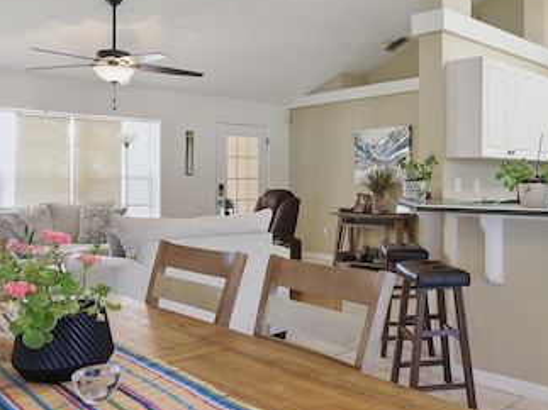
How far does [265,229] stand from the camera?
403cm

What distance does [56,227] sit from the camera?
6349 millimetres

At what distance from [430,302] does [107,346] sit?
9.11ft

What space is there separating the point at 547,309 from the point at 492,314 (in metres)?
0.34

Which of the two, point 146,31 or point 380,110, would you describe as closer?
point 146,31

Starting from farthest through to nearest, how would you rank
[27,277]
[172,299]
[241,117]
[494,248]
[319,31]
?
[241,117] > [319,31] > [494,248] > [172,299] > [27,277]

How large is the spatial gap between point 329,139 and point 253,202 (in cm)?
154

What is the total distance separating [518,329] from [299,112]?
6.34m

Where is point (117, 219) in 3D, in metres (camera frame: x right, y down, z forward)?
(-0.94, 0.09, 3.68)

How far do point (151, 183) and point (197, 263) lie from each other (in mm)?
6100

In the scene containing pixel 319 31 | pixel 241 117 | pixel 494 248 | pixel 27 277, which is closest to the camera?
pixel 27 277

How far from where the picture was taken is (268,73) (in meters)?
7.77

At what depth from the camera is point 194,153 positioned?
800 centimetres

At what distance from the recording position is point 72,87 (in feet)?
23.2

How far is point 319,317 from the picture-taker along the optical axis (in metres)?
1.46

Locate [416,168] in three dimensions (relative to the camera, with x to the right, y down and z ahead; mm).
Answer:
(1105, -282, 4124)

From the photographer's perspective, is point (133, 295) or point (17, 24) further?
point (17, 24)

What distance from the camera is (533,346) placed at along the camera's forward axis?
9.28ft

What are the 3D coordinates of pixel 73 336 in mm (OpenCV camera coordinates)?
(-407, 276, 1263)

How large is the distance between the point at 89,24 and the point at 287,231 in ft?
10.0

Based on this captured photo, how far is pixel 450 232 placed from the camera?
10.9 ft

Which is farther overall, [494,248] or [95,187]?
[95,187]

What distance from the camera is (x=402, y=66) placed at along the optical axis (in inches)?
306
